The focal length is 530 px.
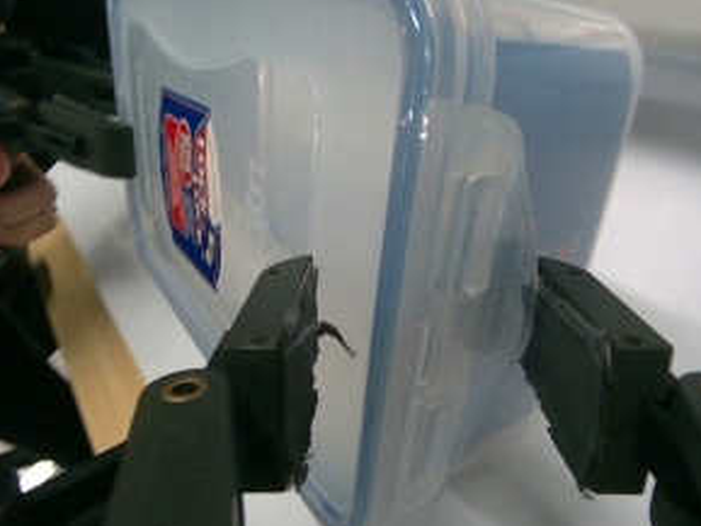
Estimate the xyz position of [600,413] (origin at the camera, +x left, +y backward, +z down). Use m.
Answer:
(-0.035, -0.072, 0.021)

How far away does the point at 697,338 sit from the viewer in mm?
148

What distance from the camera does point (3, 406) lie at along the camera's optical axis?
1.428 ft

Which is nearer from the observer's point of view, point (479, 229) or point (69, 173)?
point (479, 229)

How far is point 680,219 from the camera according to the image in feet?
0.554

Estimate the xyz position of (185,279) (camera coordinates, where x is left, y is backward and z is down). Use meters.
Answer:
(0.067, -0.219, 0.007)

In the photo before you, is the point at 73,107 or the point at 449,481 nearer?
the point at 449,481

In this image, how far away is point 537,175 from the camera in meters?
0.099

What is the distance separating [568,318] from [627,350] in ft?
0.047

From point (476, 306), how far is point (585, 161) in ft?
0.153

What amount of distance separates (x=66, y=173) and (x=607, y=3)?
434 mm

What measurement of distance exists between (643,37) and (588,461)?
7.50 inches

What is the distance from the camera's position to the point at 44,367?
45.2 cm

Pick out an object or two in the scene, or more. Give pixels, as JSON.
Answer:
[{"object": "container", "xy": [348, 161]}]

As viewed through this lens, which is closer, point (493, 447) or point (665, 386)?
point (665, 386)

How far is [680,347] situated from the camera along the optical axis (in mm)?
149

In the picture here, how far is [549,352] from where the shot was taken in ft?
0.292

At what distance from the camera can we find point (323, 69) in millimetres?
96
